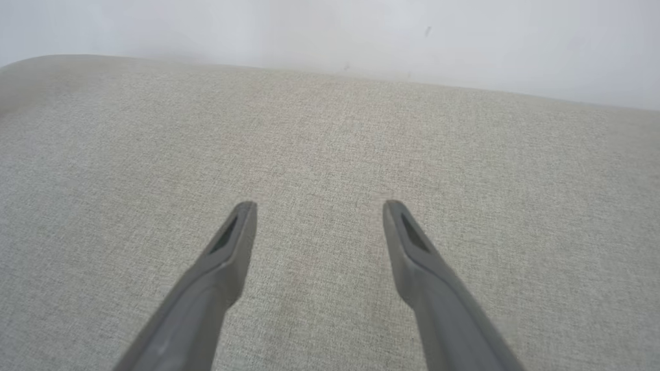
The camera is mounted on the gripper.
Question: Looking at this photo, would you say the spot at column 360, row 2 is nearer to the camera than the spot at column 515, row 145? Write 1 for yes and 0 for no.
Answer: 0

Question: Looking at this photo, would you say the spot at column 623, row 367 is nearer to the camera than the spot at column 355, row 68? Write 1 for yes and 0 for no.
Answer: 1

Question: Looking at this photo, would you say the spot at column 151, row 129 is nearer to the camera than the spot at column 122, row 24? Write 1 for yes and 0 for no.
Answer: 1

Question: How far away from the viewer does the spot at column 37, row 65 sit? Tell me briefly.
Answer: Approximately 0.412 metres.

Question: how far apart the spot at column 355, row 68 and the spot at column 37, row 65
Tell me briefly.
Answer: Estimated: 0.451 metres.

Question: Calculate the distance from the spot at column 360, row 2 to the spot at column 623, row 367. Tell me briefly.
Answer: 0.449 metres or so.

